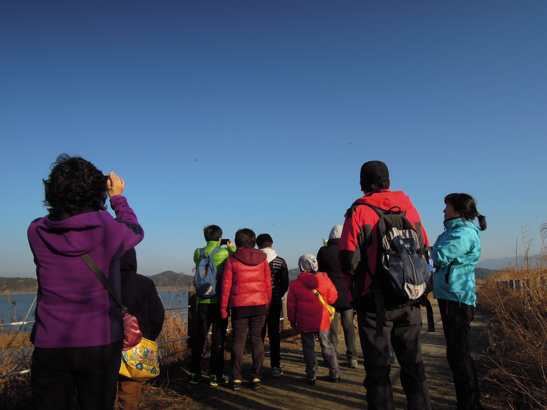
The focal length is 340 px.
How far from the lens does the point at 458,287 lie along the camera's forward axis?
3025mm

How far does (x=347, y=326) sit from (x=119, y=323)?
3.58 metres

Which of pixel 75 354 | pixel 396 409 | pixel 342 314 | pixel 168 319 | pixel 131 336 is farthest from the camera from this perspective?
pixel 168 319

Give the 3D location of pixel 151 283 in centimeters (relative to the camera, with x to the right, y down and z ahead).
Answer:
(-102, 65, 281)

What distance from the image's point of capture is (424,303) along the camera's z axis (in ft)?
7.88

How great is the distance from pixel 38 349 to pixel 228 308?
257 centimetres

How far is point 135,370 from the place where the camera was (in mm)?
2221

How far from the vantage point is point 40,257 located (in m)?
1.74

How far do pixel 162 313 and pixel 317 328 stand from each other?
80.2 inches

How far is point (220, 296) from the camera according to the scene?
410 centimetres

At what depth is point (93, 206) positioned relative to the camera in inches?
76.9

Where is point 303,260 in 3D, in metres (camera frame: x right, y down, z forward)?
(0.39, 0.72, 4.43)

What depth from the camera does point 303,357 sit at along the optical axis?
544 centimetres

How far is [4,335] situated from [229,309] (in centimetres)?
241

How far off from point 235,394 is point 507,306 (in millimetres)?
4988

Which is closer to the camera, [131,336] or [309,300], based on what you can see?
[131,336]

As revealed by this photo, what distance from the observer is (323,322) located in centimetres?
414

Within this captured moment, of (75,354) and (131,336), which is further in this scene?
(131,336)

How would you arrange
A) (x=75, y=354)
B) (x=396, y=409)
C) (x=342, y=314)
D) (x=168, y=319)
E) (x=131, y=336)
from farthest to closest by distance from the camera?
(x=168, y=319) > (x=342, y=314) > (x=396, y=409) > (x=131, y=336) > (x=75, y=354)

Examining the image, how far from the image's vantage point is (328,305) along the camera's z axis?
4.34 meters

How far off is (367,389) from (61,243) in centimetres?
212

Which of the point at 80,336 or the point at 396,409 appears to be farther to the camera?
the point at 396,409

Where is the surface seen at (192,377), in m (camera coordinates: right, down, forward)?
(-0.99, 2.11, 4.14)
